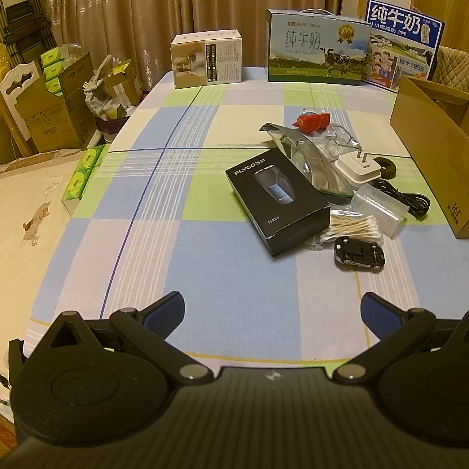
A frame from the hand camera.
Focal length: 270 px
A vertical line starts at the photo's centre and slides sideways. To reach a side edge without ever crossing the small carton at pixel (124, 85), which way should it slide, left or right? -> right
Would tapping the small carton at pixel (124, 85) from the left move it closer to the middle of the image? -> yes
